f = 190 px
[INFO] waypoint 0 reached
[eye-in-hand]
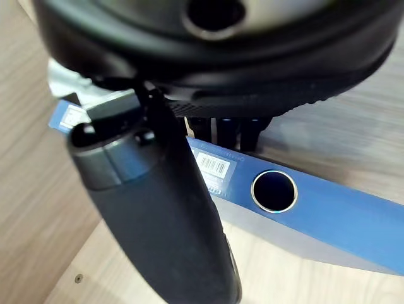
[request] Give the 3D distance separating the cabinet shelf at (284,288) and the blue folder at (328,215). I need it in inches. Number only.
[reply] 7.4
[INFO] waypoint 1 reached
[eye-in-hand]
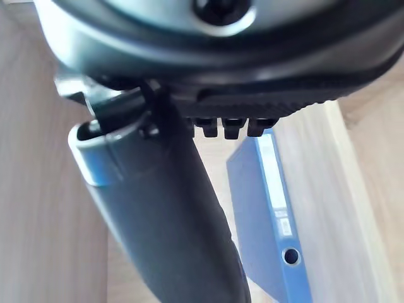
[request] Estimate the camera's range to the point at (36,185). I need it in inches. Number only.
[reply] 10.6
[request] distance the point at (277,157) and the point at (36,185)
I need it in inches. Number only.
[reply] 13.8
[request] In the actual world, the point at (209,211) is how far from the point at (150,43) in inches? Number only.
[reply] 2.0
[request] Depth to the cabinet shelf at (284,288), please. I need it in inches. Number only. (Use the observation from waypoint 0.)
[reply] 9.6
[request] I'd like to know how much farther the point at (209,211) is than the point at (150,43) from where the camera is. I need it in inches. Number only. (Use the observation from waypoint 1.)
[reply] 0.9
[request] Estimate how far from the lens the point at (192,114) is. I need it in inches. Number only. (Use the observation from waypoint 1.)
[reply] 2.8
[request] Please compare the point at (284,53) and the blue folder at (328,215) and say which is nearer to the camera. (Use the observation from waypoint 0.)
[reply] point at (284,53)
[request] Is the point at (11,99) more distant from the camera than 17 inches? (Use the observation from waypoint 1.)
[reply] no
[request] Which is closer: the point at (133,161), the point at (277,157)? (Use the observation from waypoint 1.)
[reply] point at (133,161)
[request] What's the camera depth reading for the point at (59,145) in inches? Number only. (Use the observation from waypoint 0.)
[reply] 9.8
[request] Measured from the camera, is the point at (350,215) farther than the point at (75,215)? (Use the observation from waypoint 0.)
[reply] no
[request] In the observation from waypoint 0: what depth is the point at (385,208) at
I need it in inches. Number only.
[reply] 4.4
